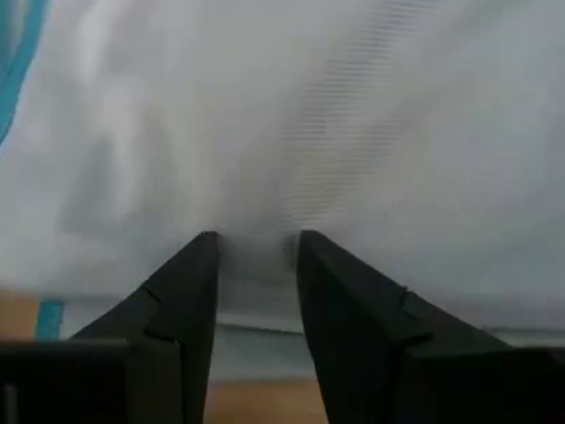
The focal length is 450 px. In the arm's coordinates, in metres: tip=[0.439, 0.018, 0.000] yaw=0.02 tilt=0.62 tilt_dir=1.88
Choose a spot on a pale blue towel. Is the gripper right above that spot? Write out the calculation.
Pale blue towel: pixel (255, 237)
Going straight down, the gripper lands at: (263, 259)
Offset right in the picture ≈ -0.002 m
Offset up in the picture ≈ 0.006 m
Picture right, in the arm's axes = (cos(yaw), sin(yaw)) = (cos(0.02), sin(0.02)) = (1.000, 0.020)
Picture up, in the arm's axes = (-sin(yaw), cos(yaw)) = (-0.020, 1.000)
Move = offset right * picture right + offset up * picture up = -0.002 * (1.000, 0.020) + 0.006 * (-0.020, 1.000) = (-0.002, 0.006) m
Target = tip + move = (0.439, 0.018) + (-0.002, 0.006) = (0.437, 0.024) m
Distance to move = sqrt((-0.002)^2 + 0.006^2) = 0.006 m
Lined up (within 0.02 m)? 0.006 < 0.02, so yes
